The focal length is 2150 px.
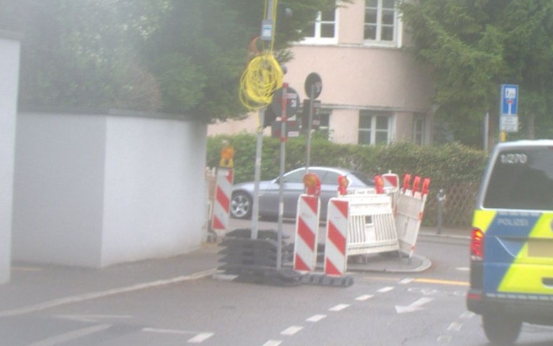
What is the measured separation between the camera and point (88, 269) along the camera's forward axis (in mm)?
27400

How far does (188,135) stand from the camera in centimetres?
3134

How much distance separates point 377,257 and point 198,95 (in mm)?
4117

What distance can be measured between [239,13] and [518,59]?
22333mm

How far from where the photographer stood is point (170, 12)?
29202mm

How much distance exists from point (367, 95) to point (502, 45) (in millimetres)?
4070

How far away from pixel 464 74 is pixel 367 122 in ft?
9.03

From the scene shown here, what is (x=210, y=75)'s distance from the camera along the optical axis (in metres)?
31.1

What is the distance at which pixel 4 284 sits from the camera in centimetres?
2383

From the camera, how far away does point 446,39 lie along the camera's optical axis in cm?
5493

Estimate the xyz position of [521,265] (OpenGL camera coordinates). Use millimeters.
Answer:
(2183, -820, -19167)

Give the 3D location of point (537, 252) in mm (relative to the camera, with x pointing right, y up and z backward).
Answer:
(2318, -704, -19137)

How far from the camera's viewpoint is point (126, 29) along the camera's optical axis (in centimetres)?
2864

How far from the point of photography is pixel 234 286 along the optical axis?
1058 inches

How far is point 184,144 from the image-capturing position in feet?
102

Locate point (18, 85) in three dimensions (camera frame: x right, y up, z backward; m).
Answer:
(-2.88, 0.98, -23.92)
